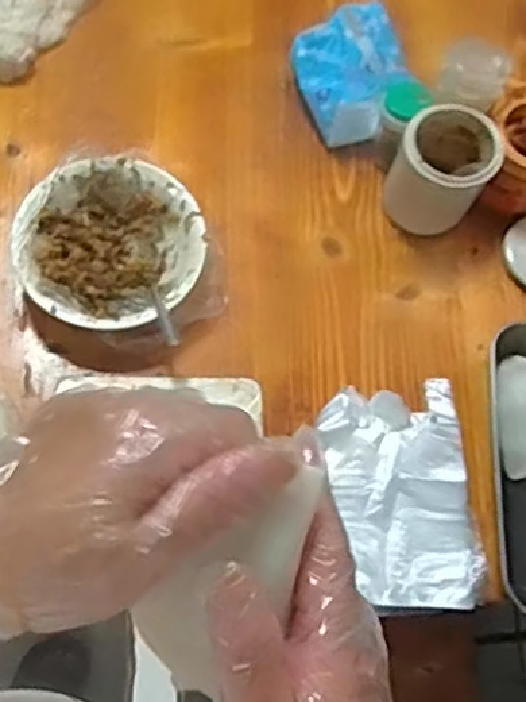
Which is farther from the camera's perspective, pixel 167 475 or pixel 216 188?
pixel 216 188

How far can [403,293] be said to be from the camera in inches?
31.99

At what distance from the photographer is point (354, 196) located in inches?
33.56

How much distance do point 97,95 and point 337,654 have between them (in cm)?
70.1

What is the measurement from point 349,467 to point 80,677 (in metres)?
0.80

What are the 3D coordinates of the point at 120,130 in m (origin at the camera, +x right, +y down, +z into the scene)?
(-0.147, -0.224, 0.836)

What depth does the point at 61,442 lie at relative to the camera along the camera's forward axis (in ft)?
0.91

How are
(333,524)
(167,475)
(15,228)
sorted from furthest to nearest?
(15,228) → (333,524) → (167,475)

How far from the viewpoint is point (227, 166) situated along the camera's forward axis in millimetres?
846

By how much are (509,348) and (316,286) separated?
185 mm

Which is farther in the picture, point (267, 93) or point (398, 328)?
point (267, 93)

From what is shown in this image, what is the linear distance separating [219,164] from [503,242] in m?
0.29

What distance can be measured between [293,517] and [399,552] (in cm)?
45.3

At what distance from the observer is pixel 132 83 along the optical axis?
0.86 meters

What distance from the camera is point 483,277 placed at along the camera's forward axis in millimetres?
827

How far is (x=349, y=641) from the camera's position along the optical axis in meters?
0.29

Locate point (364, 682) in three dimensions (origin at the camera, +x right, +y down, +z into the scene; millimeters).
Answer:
(34, 116, 288)

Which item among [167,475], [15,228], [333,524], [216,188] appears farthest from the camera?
[216,188]

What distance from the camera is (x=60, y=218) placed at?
76.6 cm

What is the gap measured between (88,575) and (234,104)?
696mm

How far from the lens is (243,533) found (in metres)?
0.28

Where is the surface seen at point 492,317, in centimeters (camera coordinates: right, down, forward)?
(21.2, -3.0, 81.1)

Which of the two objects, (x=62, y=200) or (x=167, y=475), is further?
(x=62, y=200)
